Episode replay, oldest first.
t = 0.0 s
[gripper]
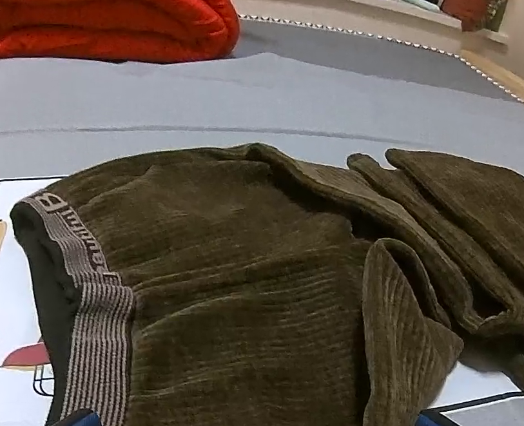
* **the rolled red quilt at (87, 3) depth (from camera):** 0.764 meters.
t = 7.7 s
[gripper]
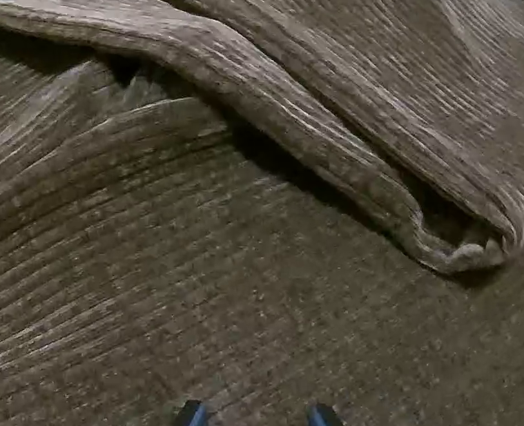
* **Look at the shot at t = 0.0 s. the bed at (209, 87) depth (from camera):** 0.766 meters.
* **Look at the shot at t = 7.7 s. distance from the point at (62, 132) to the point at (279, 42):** 0.104 meters.
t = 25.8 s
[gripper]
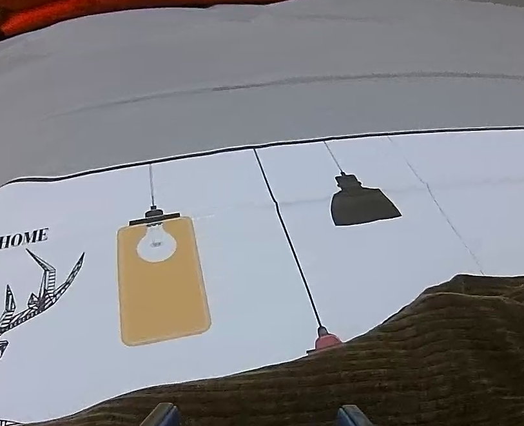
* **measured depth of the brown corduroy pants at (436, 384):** 0.200 meters.
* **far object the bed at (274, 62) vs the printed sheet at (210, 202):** The bed.
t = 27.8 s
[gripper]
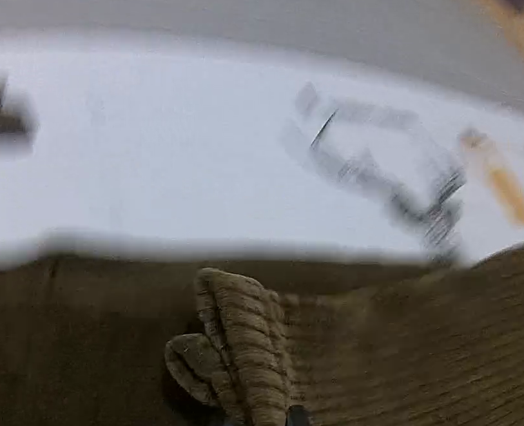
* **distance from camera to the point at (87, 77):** 0.301 meters.
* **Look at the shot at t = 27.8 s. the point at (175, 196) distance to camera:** 0.263 meters.
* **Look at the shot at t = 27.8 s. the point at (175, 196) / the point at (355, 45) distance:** 0.334 meters.
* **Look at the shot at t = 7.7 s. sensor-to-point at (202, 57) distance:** 0.200 meters.
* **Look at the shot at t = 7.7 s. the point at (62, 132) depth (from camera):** 0.190 meters.
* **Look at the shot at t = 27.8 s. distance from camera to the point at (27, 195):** 0.225 meters.
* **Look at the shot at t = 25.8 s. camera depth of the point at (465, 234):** 0.358 meters.
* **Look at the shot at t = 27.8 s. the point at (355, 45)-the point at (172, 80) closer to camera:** The point at (172, 80).
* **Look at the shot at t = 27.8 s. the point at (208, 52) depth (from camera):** 0.374 meters.
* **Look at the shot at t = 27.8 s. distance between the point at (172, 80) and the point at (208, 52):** 0.059 meters.
